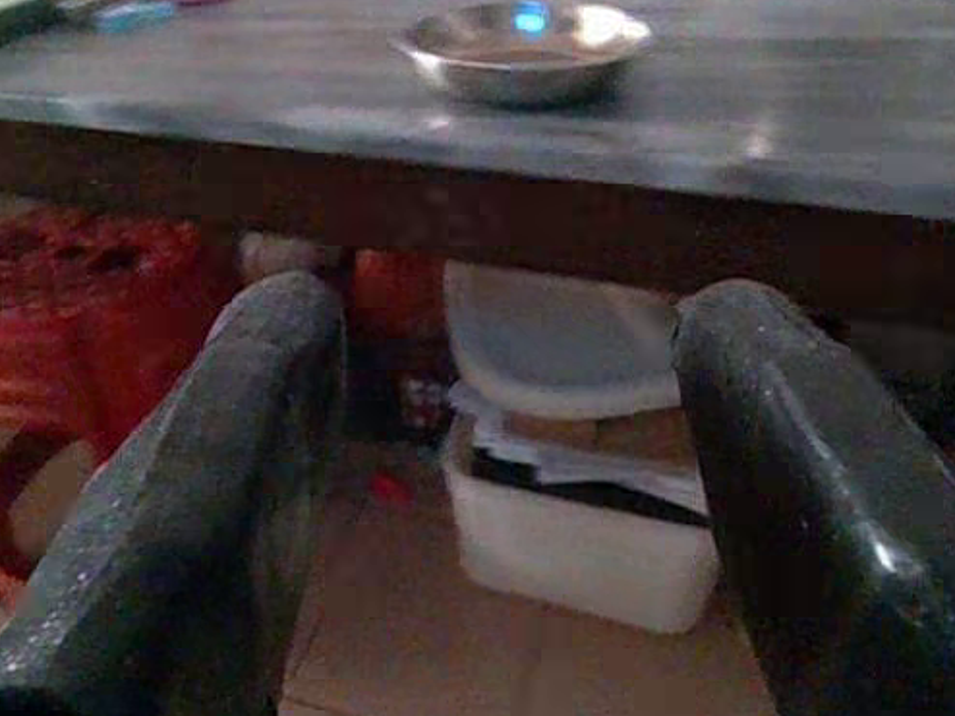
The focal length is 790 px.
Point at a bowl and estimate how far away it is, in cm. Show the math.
Location: (490, 68)
Endpoints: (406, 54), (640, 54)
Apparent size = 640 - 406 = 234 px
True size ≈ 11.9 cm
Distance = focal length * true size / apparent size = 790 * 11.9 / 234 = 40.2 cm
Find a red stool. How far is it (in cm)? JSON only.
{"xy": [58, 320], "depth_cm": 67.0}
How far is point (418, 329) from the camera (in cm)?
100.8
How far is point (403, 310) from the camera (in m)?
1.00
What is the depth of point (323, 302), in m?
0.10
